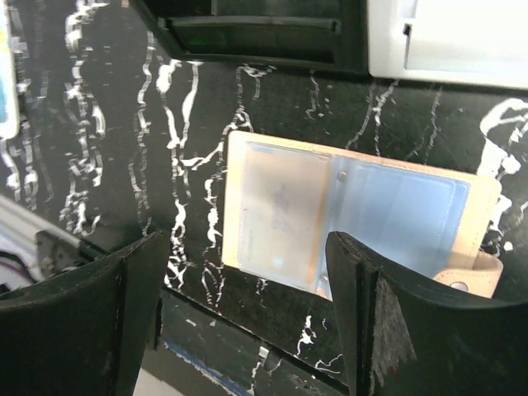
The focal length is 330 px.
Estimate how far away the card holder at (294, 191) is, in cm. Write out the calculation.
Actual size ~ 15.9 cm
Opposite edges: (225, 202), (477, 251)
Size in pixels = sqrt((477 - 225)**2 + (251 - 202)**2) = 257 px
Distance from the camera = focal length * actual size / size in pixels = 330 * 15.9 / 257 = 20.4 cm
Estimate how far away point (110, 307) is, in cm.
9.0
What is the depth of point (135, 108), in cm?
26.4
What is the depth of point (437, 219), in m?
0.175
